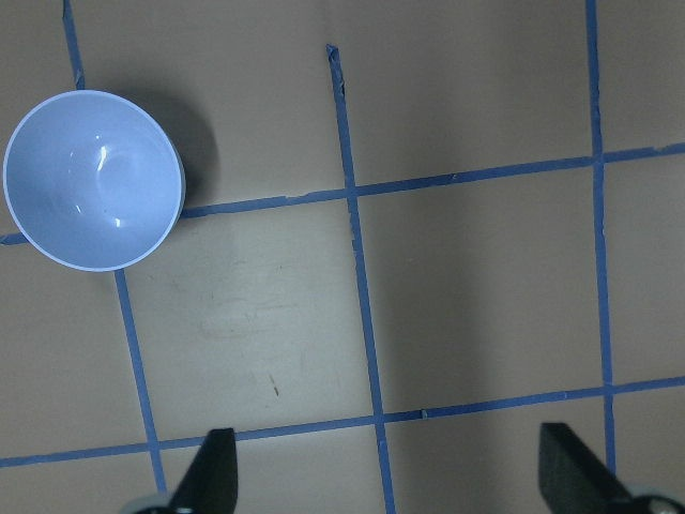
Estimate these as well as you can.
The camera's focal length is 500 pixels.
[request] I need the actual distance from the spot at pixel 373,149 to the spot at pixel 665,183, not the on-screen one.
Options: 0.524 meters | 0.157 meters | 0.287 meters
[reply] 0.287 meters
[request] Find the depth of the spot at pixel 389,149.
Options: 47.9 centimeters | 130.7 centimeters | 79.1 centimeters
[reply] 47.9 centimeters
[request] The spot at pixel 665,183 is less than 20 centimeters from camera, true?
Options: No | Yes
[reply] No
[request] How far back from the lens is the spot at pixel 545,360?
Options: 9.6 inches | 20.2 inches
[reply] 20.2 inches
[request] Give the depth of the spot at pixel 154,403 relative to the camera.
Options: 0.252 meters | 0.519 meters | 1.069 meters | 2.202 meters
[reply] 0.519 meters
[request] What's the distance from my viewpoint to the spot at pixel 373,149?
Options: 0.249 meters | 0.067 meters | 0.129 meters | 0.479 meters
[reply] 0.479 meters
